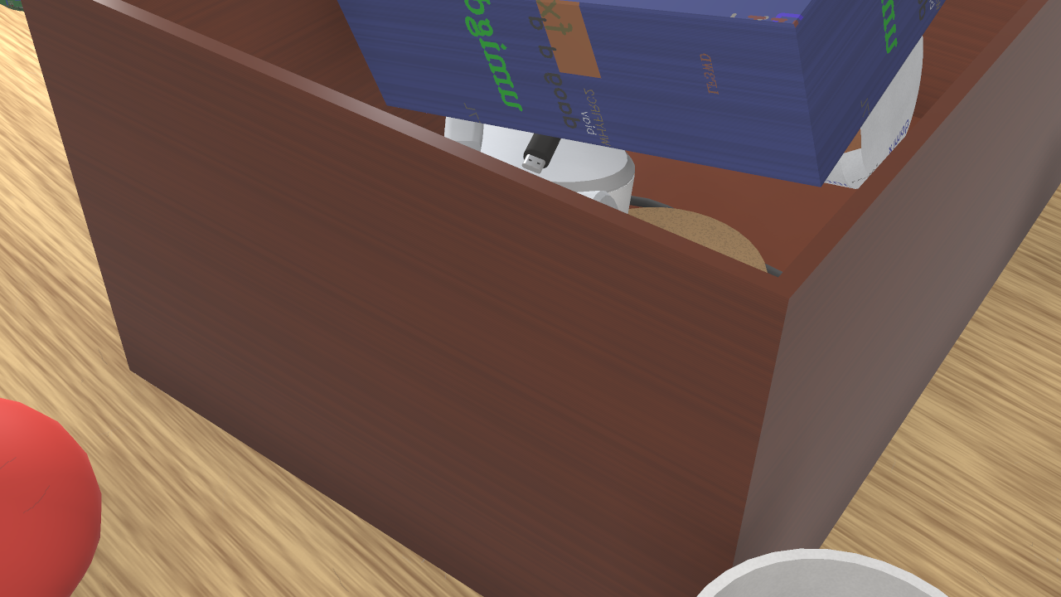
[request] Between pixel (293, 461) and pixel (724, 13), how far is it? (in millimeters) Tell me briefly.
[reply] Approximately 214 mm.
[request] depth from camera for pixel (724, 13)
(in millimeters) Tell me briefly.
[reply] Close to 333 mm.
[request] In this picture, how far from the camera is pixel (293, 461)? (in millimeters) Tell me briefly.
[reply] Maybe 408 mm.
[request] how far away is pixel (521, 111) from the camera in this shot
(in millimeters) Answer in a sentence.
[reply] That's 420 mm.
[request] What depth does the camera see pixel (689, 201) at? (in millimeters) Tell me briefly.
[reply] Roughly 544 mm from the viewpoint.
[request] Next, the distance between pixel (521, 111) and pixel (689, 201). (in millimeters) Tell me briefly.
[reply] About 149 mm, straight-line.
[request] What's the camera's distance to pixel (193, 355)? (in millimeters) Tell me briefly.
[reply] Estimated at 411 mm.
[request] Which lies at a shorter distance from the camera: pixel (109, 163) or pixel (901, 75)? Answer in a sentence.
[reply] Pixel (109, 163) is closest.
